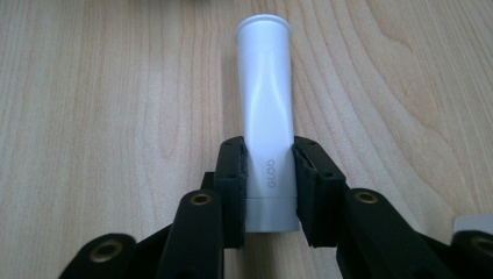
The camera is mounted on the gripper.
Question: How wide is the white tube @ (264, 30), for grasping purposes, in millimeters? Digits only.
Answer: 16

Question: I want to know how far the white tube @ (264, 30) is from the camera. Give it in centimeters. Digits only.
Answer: 9.0

